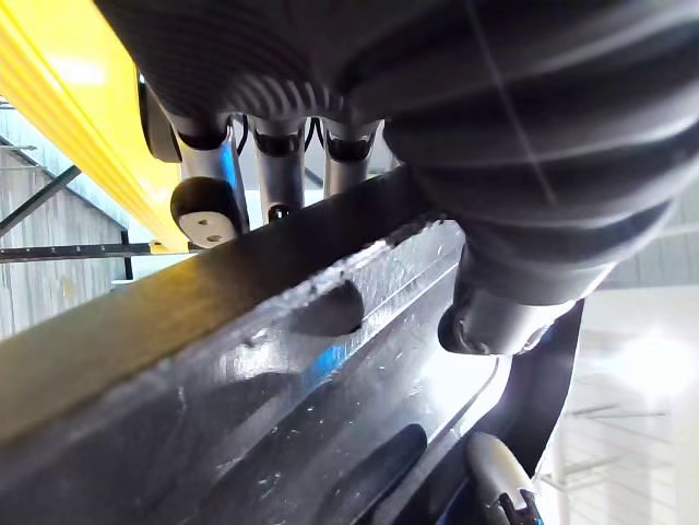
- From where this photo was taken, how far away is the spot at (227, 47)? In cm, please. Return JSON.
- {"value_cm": 6.3}
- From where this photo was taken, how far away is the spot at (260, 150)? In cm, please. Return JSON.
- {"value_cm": 11.5}
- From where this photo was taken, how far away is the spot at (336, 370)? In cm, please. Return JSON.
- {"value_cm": 10.9}
